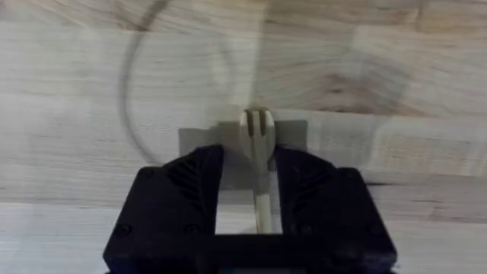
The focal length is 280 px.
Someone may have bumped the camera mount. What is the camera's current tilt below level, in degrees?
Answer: approx. 66 deg
